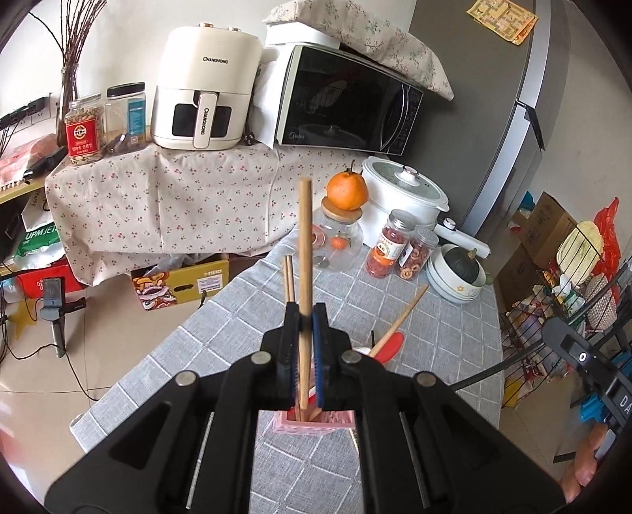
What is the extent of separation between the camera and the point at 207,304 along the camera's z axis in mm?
375

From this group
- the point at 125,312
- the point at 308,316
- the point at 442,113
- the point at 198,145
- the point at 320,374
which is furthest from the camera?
the point at 442,113

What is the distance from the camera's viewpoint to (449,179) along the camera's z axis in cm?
74.7

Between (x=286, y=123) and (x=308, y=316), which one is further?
(x=286, y=123)

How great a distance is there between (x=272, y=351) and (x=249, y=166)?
1.758 ft

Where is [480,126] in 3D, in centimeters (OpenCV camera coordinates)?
(59.6, -41.6, 58.4)

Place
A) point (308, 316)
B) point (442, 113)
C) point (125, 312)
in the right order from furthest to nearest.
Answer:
point (442, 113)
point (125, 312)
point (308, 316)

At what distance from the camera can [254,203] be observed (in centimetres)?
63.0

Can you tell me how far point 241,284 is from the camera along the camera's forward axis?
0.421 metres

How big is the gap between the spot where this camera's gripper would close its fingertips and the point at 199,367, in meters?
0.253

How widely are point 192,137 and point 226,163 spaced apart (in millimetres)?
104

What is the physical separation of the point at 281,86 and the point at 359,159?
1.209 feet

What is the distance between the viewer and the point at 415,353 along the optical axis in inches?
15.06

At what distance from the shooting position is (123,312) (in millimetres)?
543

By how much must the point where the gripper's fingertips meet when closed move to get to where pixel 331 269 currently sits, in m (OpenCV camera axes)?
(0.056, 0.007, 0.376)

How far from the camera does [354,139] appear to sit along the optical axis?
61.6 cm

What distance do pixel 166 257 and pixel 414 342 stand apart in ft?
1.971

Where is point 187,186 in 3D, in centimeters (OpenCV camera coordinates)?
(-27.5, -14.7, 50.6)

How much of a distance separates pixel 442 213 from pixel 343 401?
2.998 feet

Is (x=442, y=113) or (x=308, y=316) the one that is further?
(x=442, y=113)

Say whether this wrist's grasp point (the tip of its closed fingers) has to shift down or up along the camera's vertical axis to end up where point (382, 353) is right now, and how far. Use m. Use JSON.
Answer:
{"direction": "down", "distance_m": 0.070}

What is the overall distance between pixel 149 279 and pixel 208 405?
0.578 metres

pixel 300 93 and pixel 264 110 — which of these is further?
pixel 264 110

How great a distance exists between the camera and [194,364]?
290mm

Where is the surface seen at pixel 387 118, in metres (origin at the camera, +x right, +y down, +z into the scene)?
(0.241, -0.381, 0.608)

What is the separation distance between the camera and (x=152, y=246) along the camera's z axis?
51.1 centimetres

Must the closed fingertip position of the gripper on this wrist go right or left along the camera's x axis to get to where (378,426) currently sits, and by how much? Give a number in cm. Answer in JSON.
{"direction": "right", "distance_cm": 1.9}
